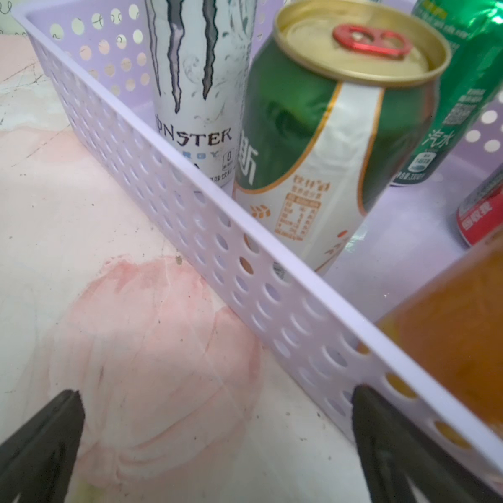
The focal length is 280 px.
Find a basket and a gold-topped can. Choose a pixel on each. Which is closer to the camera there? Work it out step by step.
Basket: at (89, 37), depth ~ 20.1 cm
Gold-topped can: at (343, 84), depth ~ 8.2 cm
Depths: 8.2 < 20.1
Closer: gold-topped can
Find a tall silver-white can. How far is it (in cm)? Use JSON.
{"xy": [200, 32], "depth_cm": 12.5}
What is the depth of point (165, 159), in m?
0.109
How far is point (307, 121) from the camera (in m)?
0.088
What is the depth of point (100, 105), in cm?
13.4
